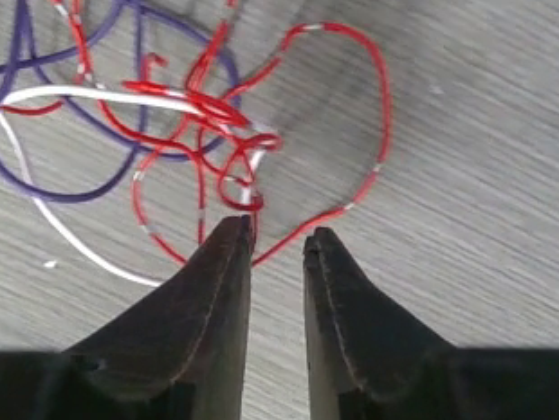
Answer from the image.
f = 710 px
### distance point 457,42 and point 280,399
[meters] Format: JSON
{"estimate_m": 0.129}

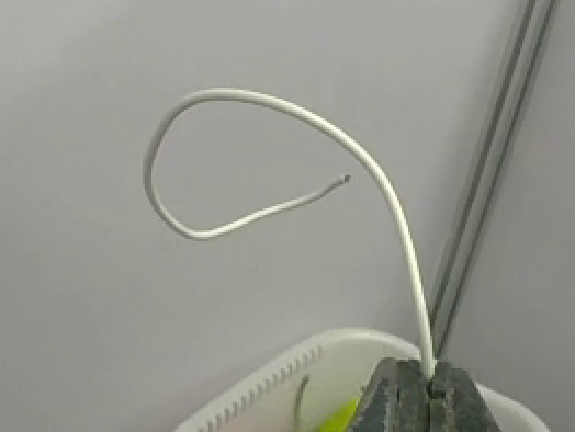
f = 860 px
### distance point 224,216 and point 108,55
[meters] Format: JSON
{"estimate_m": 0.191}

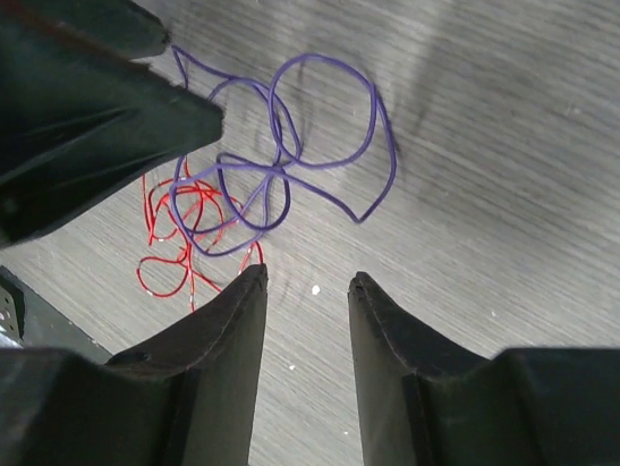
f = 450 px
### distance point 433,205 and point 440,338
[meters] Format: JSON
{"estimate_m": 0.089}

